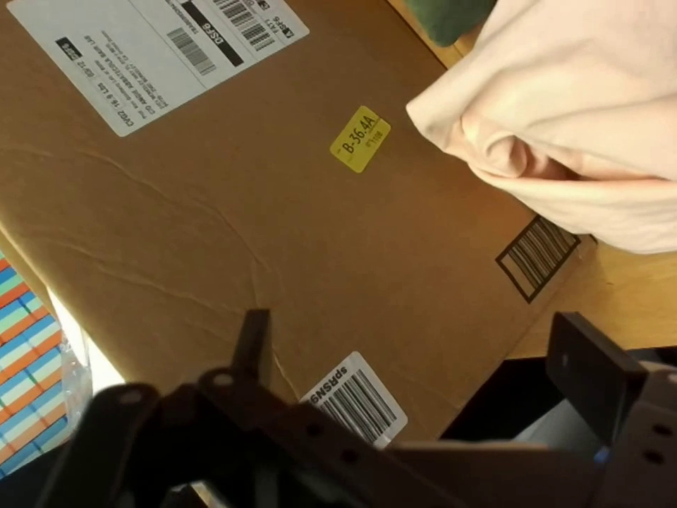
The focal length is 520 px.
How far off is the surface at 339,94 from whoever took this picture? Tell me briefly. Seen from the camera, the surface at 339,94 lies at a depth of 0.344 metres.
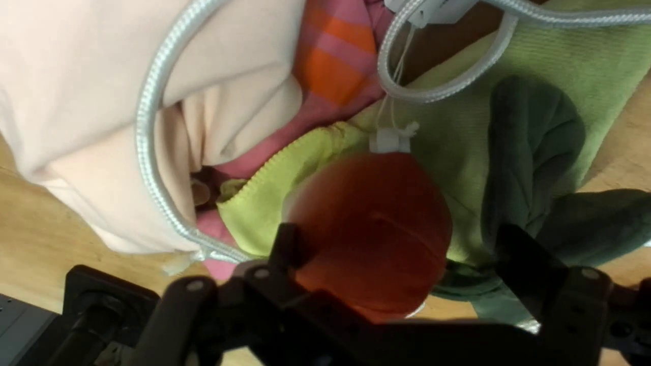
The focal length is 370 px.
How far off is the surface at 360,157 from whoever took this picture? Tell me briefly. Seen from the camera, the surface at 360,157 lies at a depth of 0.162 metres.
